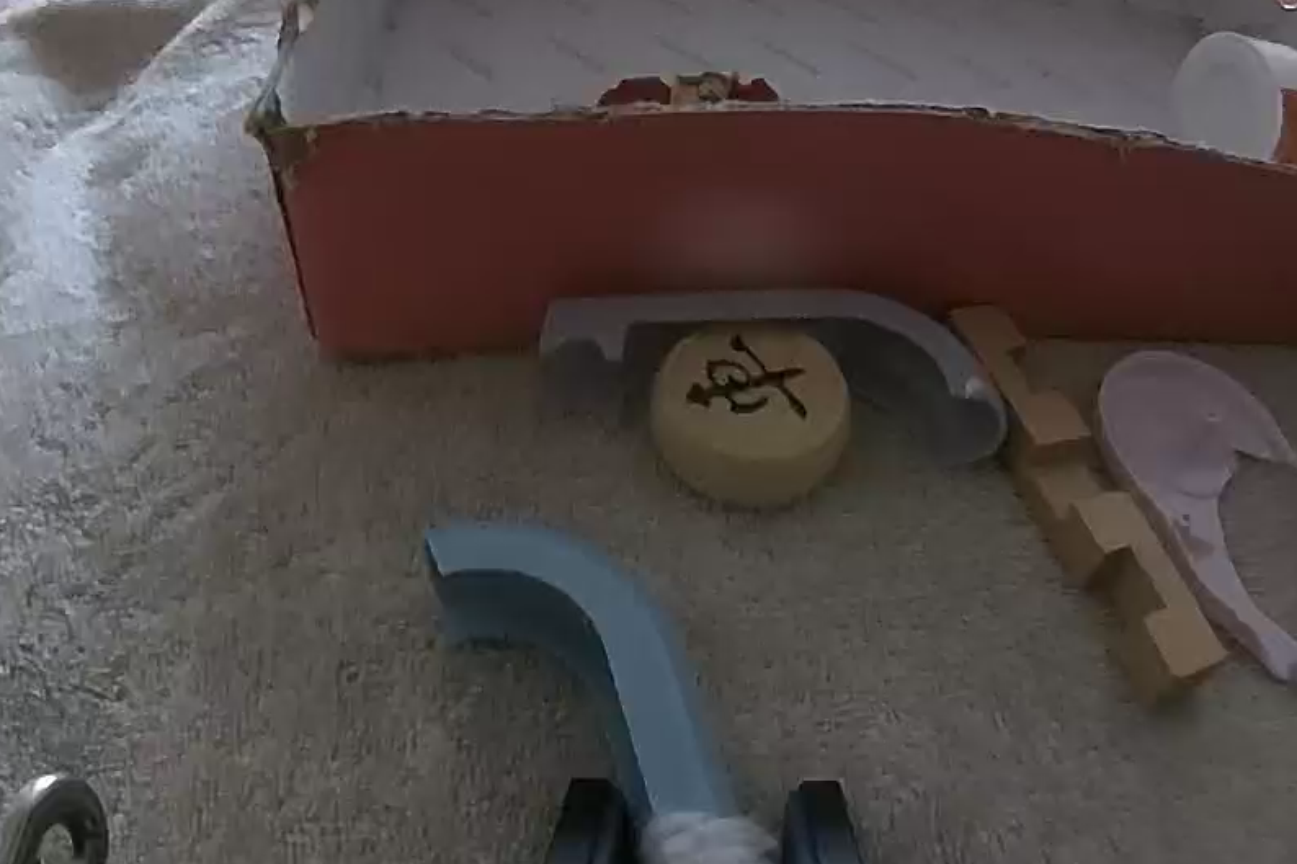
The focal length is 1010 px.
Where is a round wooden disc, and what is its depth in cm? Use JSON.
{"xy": [744, 405], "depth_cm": 15.0}
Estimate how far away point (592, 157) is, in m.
0.14
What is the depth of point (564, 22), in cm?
23.6
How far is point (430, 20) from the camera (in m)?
0.23
